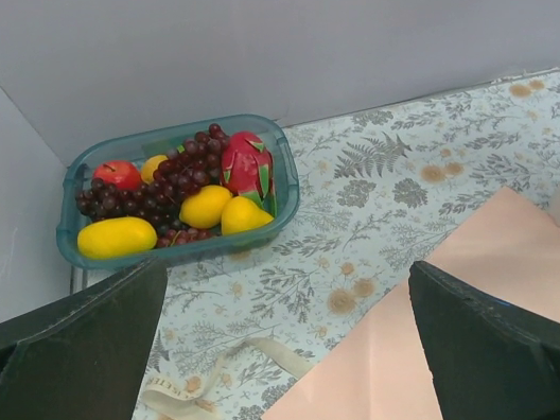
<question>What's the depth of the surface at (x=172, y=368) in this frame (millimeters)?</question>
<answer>572</answer>
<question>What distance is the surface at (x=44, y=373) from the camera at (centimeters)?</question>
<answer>8</answer>
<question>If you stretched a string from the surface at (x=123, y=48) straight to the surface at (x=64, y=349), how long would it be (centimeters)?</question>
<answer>65</answer>
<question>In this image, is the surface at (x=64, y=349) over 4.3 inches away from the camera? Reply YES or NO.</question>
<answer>NO</answer>
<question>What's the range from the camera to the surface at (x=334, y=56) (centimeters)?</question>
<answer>74</answer>
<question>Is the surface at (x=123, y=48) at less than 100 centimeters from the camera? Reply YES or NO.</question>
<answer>YES</answer>
